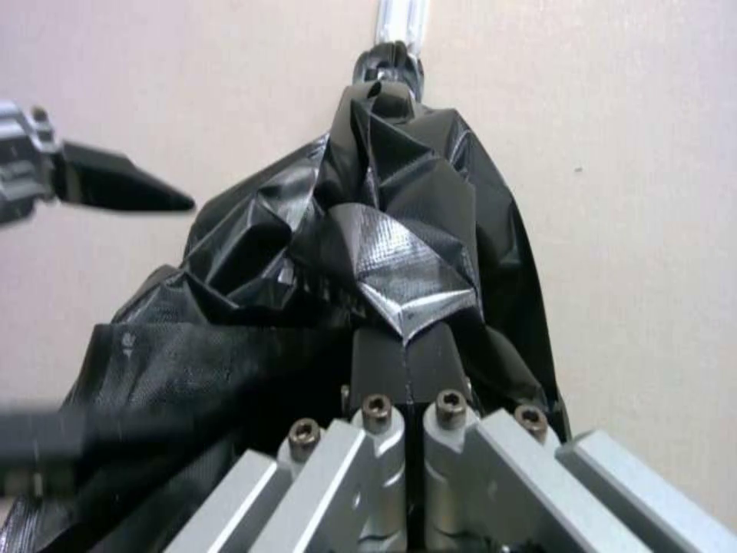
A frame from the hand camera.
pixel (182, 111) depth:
387mm
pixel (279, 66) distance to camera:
368mm
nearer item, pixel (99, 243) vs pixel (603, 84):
pixel (603, 84)
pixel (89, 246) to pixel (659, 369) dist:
544mm
